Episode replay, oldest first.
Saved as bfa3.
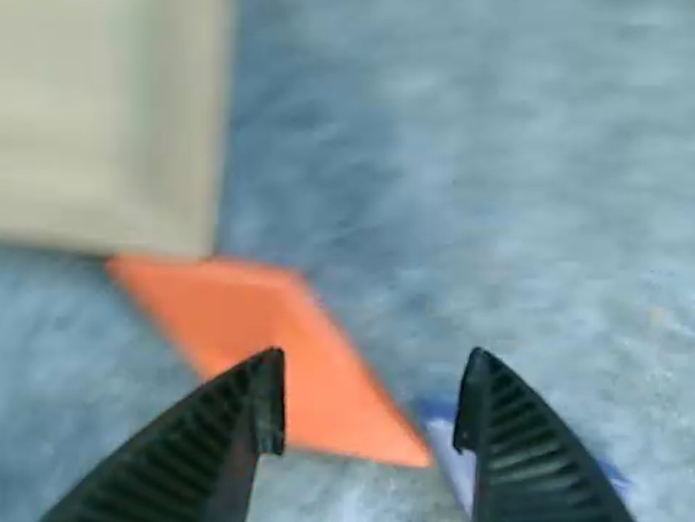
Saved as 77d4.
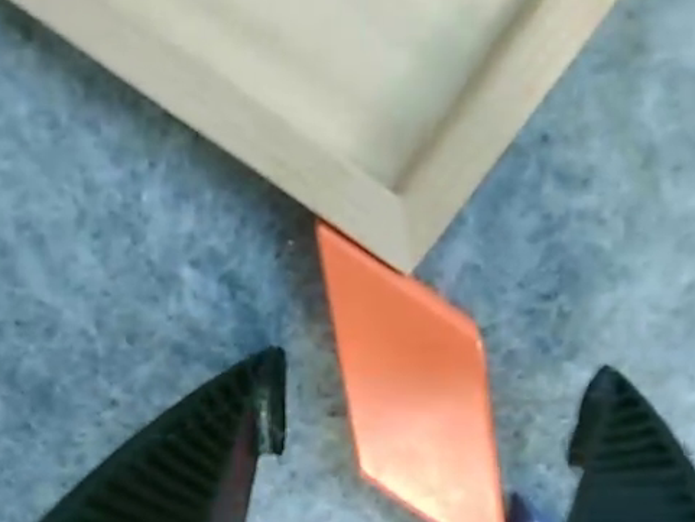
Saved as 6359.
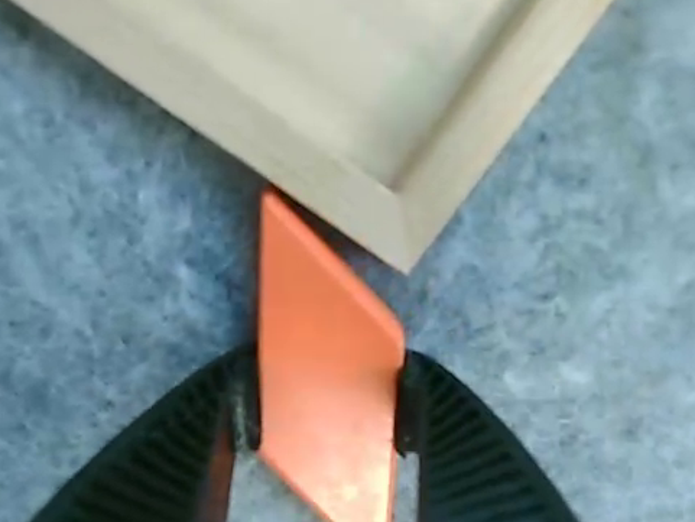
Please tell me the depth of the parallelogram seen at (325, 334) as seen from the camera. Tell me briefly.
Looks like 10.9 cm.
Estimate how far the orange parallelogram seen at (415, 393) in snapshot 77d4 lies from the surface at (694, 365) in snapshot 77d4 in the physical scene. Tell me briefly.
Just about 5.7 cm.
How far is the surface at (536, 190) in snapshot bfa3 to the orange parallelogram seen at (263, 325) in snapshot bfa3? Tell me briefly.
Just about 6.1 cm.
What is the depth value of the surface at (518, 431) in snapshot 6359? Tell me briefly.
About 12.7 cm from the camera.
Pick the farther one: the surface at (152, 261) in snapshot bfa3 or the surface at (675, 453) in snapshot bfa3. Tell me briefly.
The surface at (675, 453) in snapshot bfa3 is the farther one.
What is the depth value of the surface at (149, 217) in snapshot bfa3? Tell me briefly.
Its depth is about 12.1 cm.
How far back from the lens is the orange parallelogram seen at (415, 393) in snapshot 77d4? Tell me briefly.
Depth: 11.2 cm.
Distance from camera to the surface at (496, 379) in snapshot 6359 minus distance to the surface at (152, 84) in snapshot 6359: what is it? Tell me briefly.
That's about 2.8 cm.
